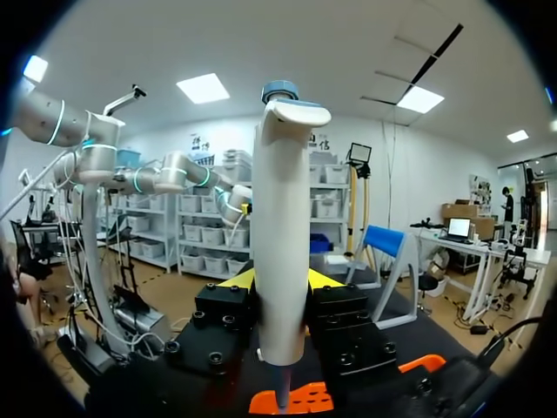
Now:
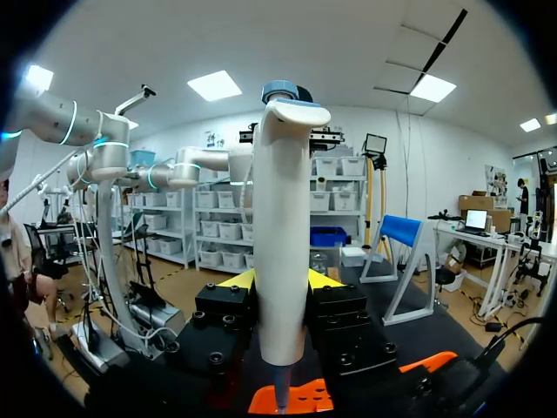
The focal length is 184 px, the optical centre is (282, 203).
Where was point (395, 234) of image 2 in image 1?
[379, 244]
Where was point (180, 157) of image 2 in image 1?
[167, 161]
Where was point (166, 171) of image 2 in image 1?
[153, 174]
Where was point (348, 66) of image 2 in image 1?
[337, 75]
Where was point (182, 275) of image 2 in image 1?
[164, 279]
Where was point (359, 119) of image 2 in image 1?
[345, 128]
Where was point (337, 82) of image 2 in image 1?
[325, 90]
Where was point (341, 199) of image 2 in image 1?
[324, 207]
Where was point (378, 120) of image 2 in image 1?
[363, 129]
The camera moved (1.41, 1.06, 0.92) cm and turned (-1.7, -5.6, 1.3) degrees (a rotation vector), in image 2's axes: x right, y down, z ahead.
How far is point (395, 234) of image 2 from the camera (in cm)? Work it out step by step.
Same point in image 1: (379, 244)
Lens distortion: too large to triangulate
Estimated depth: about 47.0 cm
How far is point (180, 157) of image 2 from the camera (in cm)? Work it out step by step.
Same point in image 1: (167, 161)
Lens distortion: too large to triangulate
Estimated depth: about 70.9 cm
